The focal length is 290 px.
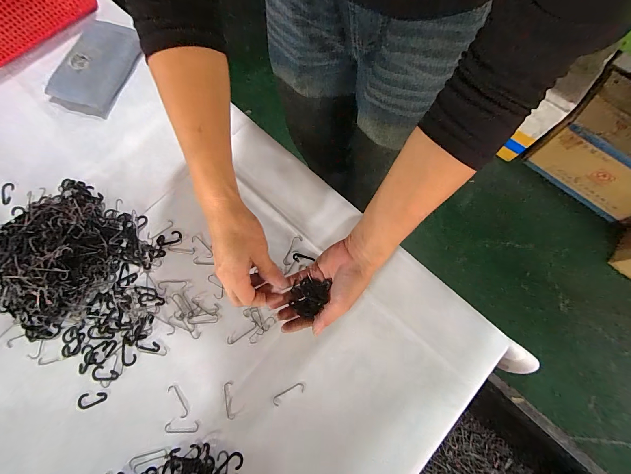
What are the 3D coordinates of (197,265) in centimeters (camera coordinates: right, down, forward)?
(-17.2, 4.1, 41.7)

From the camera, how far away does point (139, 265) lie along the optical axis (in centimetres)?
41.5

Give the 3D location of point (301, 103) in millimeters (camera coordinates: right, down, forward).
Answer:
(-27, -267, 573)

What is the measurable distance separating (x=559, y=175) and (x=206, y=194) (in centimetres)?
127.4

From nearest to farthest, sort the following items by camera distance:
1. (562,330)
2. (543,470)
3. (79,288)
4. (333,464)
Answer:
(333,464), (79,288), (543,470), (562,330)

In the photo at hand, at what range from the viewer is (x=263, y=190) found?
0.439m

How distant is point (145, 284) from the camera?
16.11 inches

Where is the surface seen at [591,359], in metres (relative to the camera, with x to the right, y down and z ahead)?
(0.981, 0.435, 1.015)

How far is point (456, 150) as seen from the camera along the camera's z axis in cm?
26.5

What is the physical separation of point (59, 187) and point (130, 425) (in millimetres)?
364

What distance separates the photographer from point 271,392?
1.213 ft

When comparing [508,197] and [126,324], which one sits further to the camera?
[508,197]

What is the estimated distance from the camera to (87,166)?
0.463 metres

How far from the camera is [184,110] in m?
0.267

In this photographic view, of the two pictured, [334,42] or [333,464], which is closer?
[333,464]

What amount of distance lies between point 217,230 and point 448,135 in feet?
0.784

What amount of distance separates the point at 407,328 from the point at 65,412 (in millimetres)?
457

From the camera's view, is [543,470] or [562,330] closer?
[543,470]

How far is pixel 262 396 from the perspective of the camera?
36.8cm

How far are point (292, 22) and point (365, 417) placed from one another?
21.22 inches

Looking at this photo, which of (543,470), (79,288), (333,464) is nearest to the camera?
(333,464)

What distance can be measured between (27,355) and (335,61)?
2.012 ft

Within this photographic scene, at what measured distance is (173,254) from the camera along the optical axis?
1.386ft
